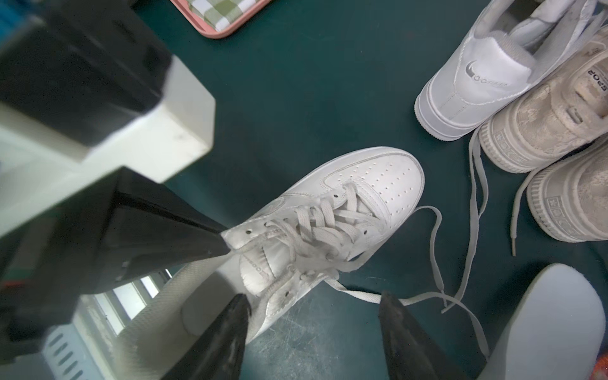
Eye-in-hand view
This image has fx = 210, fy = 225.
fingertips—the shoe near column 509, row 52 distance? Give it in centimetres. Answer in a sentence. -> The distance from the fingertips to the shoe near column 509, row 52 is 22.6 cm.
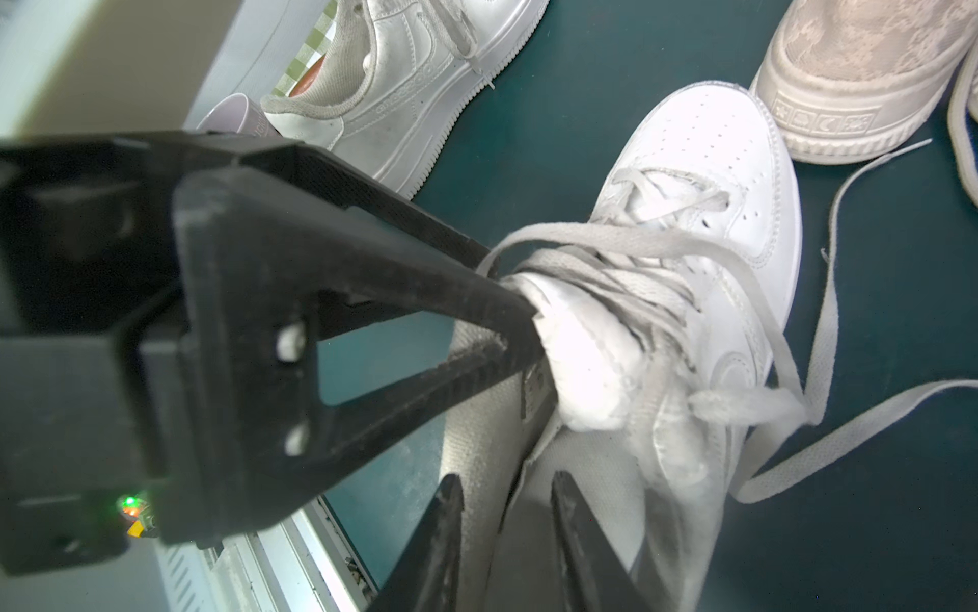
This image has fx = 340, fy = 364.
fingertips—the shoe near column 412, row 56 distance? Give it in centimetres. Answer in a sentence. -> The distance from the fingertips to the shoe near column 412, row 56 is 28.6 cm.
